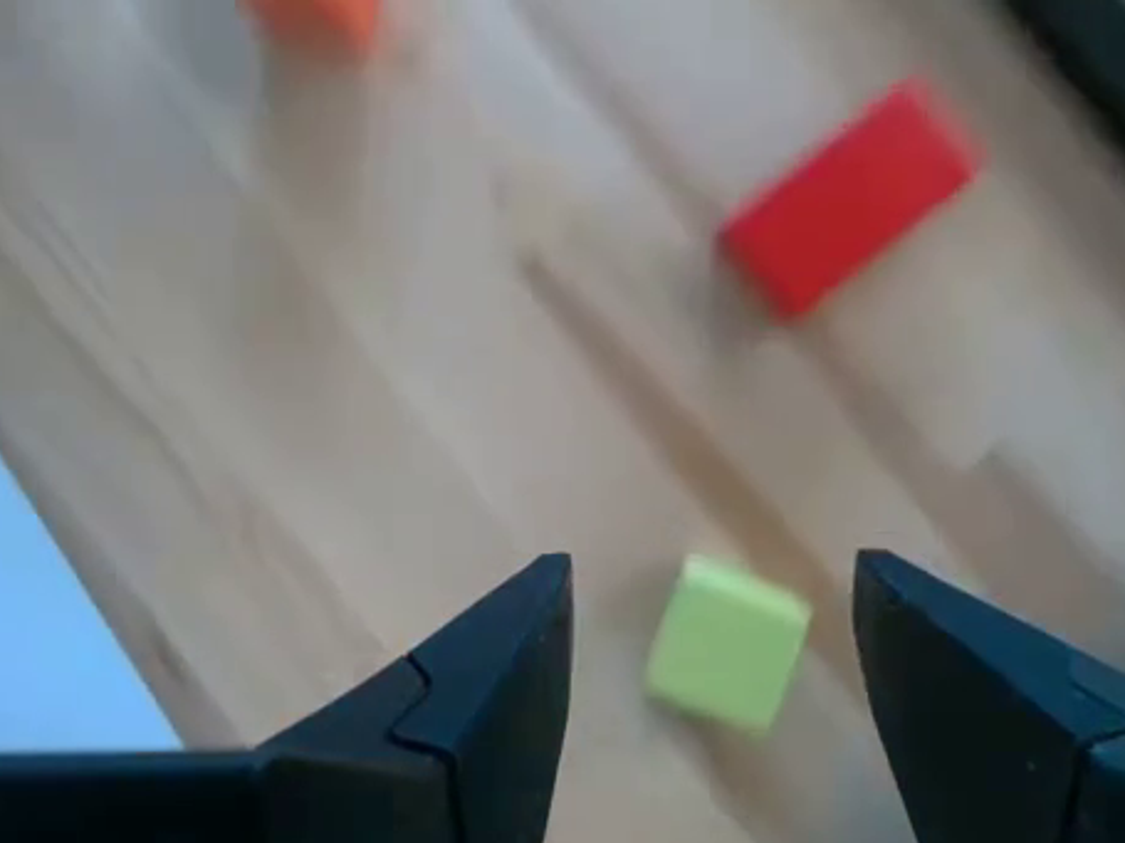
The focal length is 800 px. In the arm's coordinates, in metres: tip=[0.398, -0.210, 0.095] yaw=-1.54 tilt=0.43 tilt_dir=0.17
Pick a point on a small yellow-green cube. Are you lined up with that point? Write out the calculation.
Small yellow-green cube: pixel (728, 641)
Going straight down, the gripper lands at: (710, 544)
Error right in the picture: about 0.003 m
Error up in the picture: about -0.021 m
Picture right, in the arm's axes = (cos(yaw), sin(yaw)) = (cos(-1.54), sin(-1.54)) = (0.031, -1.000)
Picture up, in the arm's axes = (-sin(yaw), cos(yaw)) = (1.000, 0.031)
Move = error right * picture right + error up * picture up = 0.003 * (0.031, -1.000) + (-0.021) * (1.000, 0.031) = (-0.021, -0.004) m
New position = tip + move = (0.398, -0.210) + (-0.021, -0.004) = (0.377, -0.214) m
Distance to move = sqrt((-0.021)^2 + (-0.004)^2) = 0.021 m
Lined up (within 0.02 m)? 0.021 >= 0.02, so no
